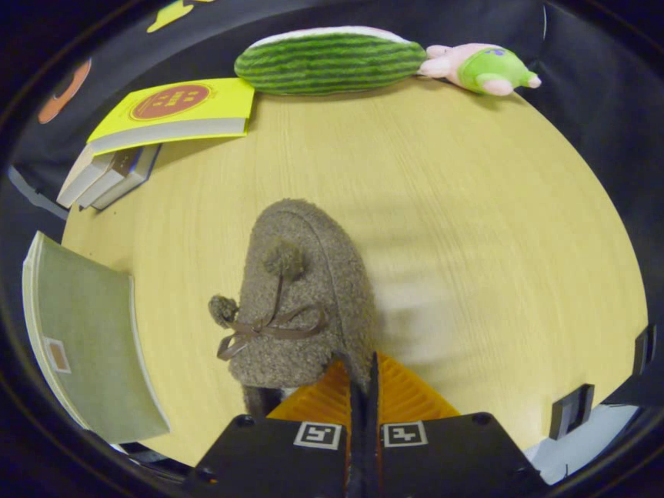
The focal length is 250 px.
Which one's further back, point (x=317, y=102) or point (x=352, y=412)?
point (x=317, y=102)
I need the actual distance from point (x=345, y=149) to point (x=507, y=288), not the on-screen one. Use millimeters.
268
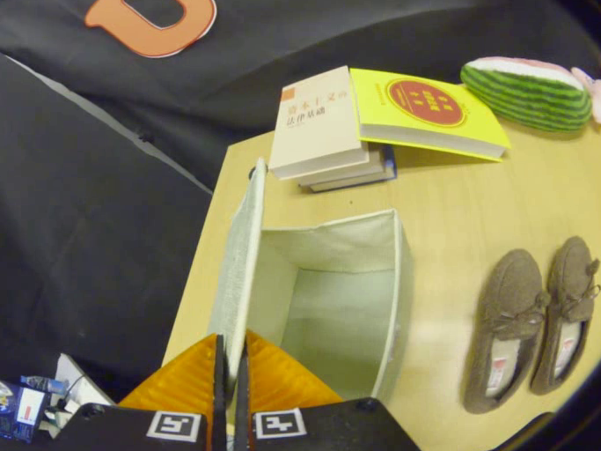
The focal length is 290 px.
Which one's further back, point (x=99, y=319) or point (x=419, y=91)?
point (x=99, y=319)
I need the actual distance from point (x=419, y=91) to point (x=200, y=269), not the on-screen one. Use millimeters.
617
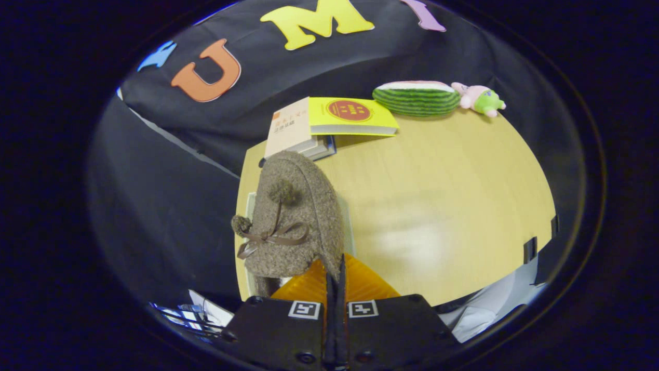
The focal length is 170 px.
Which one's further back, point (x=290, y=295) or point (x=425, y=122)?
point (x=425, y=122)
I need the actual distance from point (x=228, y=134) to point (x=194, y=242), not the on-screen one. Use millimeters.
672
